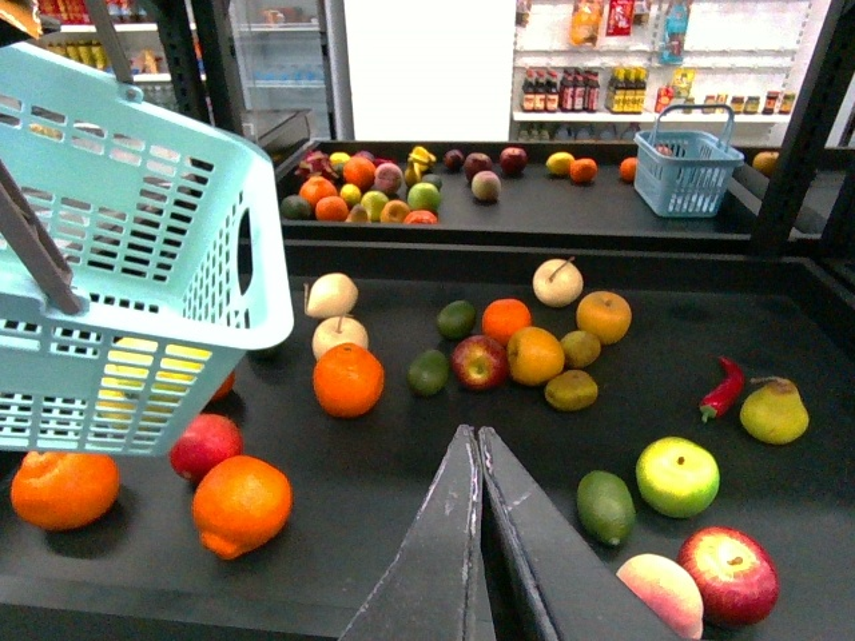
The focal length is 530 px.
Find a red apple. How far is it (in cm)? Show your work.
Pixel: (477, 362)
Endpoints: (480, 335), (480, 390)
Size in the image = 390 - 335 = 55 px
Real size: about 8.0 cm
Depth = focal length * real size / size in the image = 530 * 8.0 / 55 = 77.1 cm
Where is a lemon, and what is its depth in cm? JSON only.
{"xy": [559, 163], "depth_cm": 178.2}
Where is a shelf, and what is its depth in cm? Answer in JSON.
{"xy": [802, 514], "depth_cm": 59.2}
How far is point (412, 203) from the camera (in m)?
1.475
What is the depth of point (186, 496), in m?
0.622
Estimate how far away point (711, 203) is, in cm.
140.8
